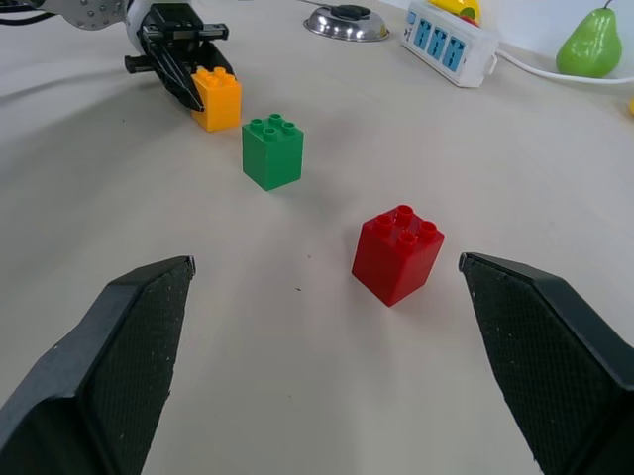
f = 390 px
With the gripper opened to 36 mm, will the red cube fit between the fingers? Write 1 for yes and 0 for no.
0
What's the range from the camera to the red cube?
~194 mm
